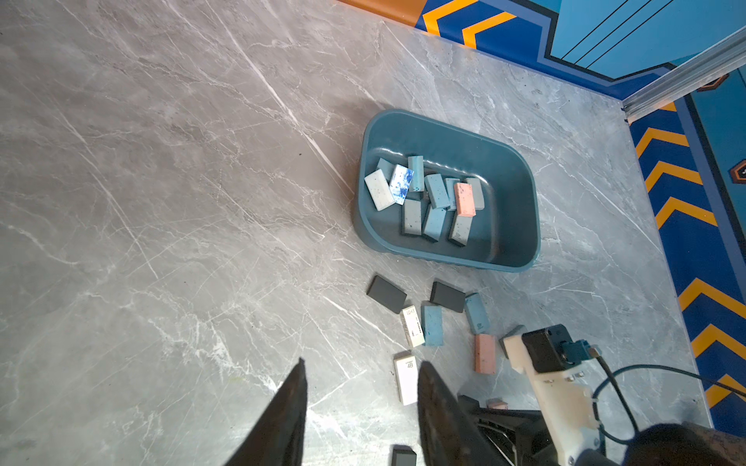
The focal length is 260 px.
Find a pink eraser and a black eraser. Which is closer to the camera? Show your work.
Pink eraser: pixel (462, 188), depth ≈ 36.7 cm
Black eraser: pixel (384, 292), depth ≈ 31.1 cm
Compare the depths: 31.1 < 36.7
Closer to the camera: black eraser
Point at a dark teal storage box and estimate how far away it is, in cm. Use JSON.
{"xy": [462, 154], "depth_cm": 37.0}
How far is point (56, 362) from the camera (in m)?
0.22
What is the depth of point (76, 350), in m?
0.23
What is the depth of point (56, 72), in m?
0.27
